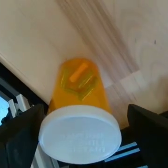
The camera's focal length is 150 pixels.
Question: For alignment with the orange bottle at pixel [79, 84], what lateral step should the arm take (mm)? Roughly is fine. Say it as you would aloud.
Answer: Left by seven millimetres.

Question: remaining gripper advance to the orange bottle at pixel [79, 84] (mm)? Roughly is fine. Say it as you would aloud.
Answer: Ten millimetres.

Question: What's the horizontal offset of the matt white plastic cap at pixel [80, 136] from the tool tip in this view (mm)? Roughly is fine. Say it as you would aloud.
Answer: Left by seven millimetres.

